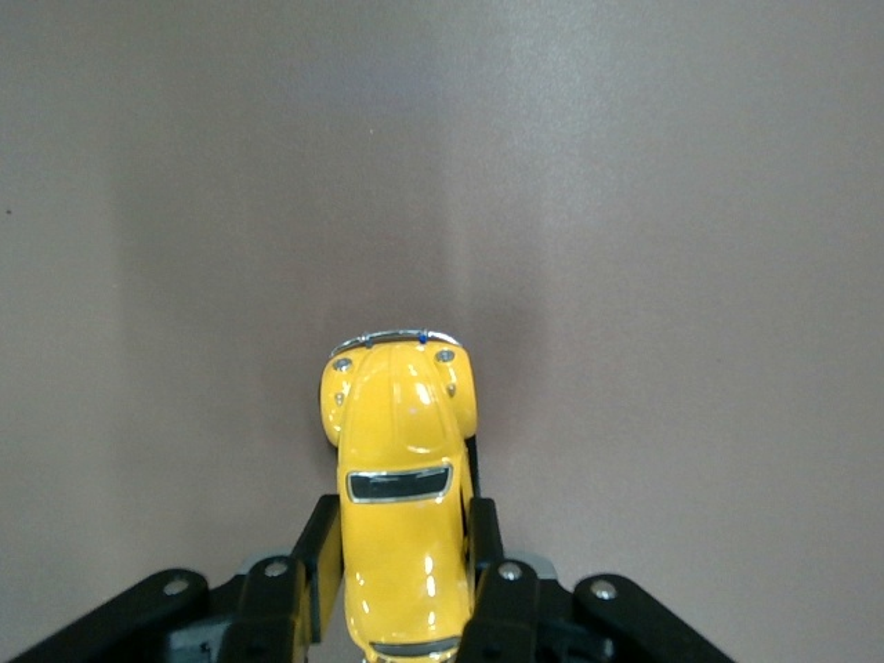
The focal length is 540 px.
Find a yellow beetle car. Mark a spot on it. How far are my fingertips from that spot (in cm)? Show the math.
Where the fingertips would meet: pixel (410, 528), depth ~ 16.4 cm
Yellow beetle car: pixel (401, 484), depth ~ 14.5 cm
Ahead = object depth - fingertip depth = 14.5 - 16.4 = -1.9 cm
Right of the fingertips ~ -0.1 cm
Down from the fingertips ~ -1.9 cm
Total distance = sqrt(ahead**2 + right**2 + down**2) = sqrt((-1.9)**2 + (-0.1)**2 + (-1.9)**2) = 2.7 cm
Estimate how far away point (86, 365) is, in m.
0.180
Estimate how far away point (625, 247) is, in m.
0.176
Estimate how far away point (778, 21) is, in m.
0.171
